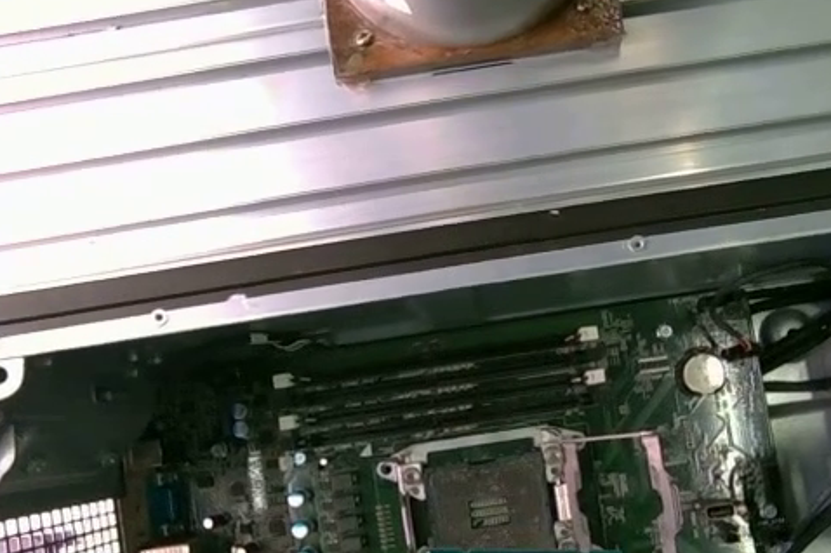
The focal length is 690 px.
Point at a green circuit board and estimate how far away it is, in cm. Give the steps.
Position in the image: (305, 416)
Opposite edges: (210, 550), (778, 498)
Size in pixels = √((778 - 210)² + (550 - 498)²) = 570 px
True size ≈ 27.9 cm
Distance from the camera = focal length · true size / size in pixels = 690 · 27.9 / 570 = 33.8 cm
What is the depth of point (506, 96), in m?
0.374
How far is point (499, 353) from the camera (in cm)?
34.1
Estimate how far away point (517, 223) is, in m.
0.196
